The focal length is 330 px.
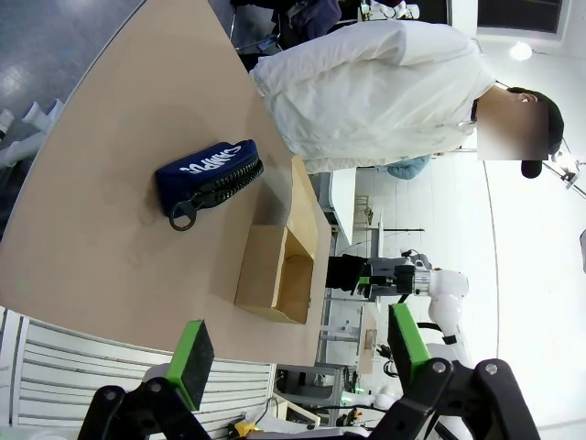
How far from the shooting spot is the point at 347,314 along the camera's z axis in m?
4.112

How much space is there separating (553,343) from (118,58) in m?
4.932

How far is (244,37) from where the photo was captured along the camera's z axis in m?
2.189

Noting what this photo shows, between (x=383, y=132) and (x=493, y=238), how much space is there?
413.8 centimetres

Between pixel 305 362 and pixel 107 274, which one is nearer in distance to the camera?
pixel 107 274

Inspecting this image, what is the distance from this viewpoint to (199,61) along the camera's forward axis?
528 millimetres

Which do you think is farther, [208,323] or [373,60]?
[373,60]

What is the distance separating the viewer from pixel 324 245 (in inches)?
52.84

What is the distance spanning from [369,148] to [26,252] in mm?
861

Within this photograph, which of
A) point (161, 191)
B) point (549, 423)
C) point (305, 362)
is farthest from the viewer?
point (549, 423)

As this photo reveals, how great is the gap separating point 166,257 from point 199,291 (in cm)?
10.7

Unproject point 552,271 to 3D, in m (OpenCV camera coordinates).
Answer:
(3.554, 0.643, 3.557)

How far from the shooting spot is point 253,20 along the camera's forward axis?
230.8 centimetres

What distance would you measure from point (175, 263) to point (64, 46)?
1208 mm

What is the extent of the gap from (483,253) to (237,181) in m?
4.518

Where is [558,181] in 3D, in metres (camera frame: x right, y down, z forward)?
(4.090, -0.664, 3.939)

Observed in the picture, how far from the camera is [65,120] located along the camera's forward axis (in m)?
0.298

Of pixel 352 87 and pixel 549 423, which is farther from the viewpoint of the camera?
pixel 549 423

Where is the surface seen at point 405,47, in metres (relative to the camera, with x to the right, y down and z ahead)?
(0.254, -0.407, 0.657)

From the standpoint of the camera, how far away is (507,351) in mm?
3437

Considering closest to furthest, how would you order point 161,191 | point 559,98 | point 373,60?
point 161,191 < point 373,60 < point 559,98

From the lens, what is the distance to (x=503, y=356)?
11.281 ft

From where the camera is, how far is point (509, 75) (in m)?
4.212
